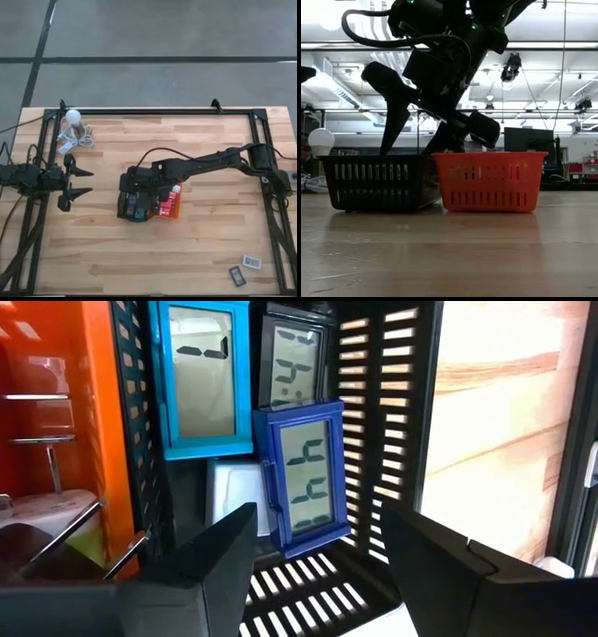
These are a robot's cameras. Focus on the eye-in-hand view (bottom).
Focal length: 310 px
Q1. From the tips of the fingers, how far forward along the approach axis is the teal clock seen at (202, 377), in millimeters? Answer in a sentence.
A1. To be level with the teal clock seen at (202, 377), the gripper must still advance 24 mm.

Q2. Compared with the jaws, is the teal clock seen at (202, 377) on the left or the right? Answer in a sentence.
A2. With respect to the fingers, the teal clock seen at (202, 377) is located on the left.

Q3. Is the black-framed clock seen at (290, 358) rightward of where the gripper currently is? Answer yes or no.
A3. no

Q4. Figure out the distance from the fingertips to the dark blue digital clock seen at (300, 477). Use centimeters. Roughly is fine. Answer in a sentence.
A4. The distance from the fingertips to the dark blue digital clock seen at (300, 477) is 3 cm.

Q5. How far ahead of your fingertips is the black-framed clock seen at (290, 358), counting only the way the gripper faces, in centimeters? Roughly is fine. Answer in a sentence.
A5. Moving straight along its axis, the tool tip reaches the level of the black-framed clock seen at (290, 358) after 5 cm.

